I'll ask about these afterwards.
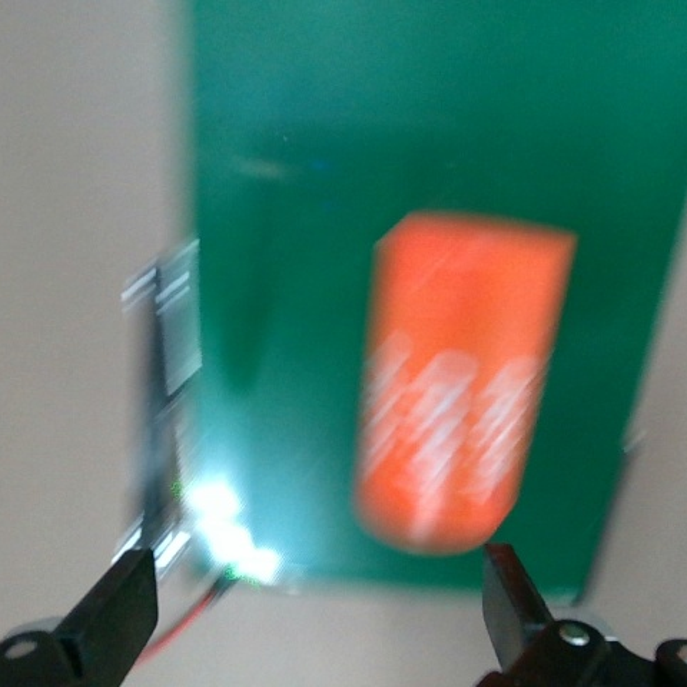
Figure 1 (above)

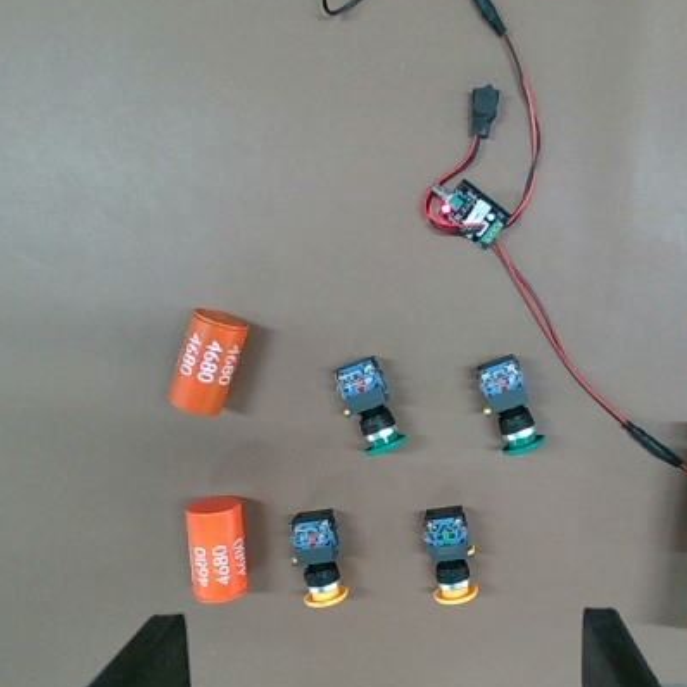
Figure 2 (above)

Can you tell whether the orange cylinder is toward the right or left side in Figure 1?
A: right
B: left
A
